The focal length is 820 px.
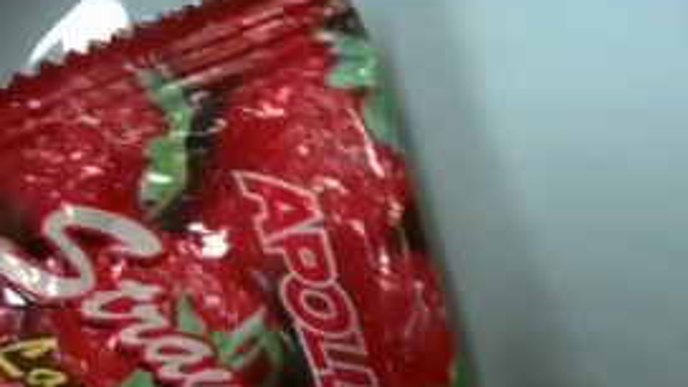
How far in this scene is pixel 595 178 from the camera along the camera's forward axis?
0.338 feet

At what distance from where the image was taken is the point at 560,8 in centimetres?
10.2

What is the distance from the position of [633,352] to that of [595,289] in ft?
0.034

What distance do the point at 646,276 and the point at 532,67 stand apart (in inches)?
1.22

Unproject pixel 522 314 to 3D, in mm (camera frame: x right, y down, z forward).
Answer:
(23, 16, 104)

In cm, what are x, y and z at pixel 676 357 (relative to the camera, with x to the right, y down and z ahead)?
(4.5, 2.2, 10.5)

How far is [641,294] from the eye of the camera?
0.342 feet

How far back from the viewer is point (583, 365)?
10.4 cm

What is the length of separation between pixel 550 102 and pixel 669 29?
1.8 cm

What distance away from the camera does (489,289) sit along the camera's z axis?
0.103 metres

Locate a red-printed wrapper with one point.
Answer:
(228,357)

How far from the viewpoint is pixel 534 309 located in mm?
104

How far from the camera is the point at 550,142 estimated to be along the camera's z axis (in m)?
0.103

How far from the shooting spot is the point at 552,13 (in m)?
0.102
